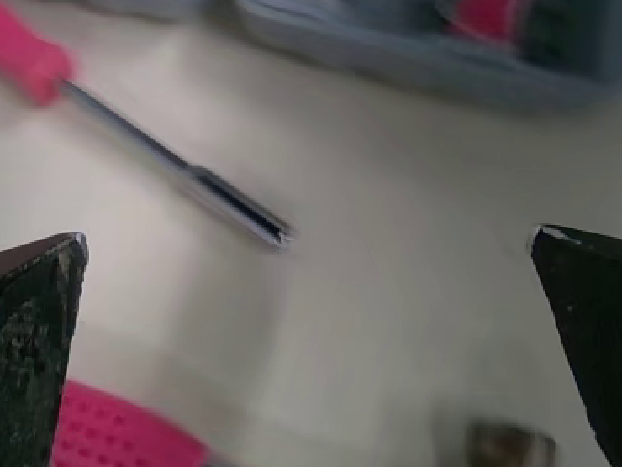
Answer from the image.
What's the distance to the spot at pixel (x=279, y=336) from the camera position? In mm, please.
roughly 183 mm
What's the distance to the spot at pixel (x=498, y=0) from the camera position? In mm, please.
roughly 190 mm
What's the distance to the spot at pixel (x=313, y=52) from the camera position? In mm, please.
roughly 195 mm
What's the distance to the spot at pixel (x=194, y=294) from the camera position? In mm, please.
roughly 186 mm
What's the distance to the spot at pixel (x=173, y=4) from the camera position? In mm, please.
roughly 198 mm
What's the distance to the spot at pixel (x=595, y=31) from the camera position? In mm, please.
roughly 194 mm
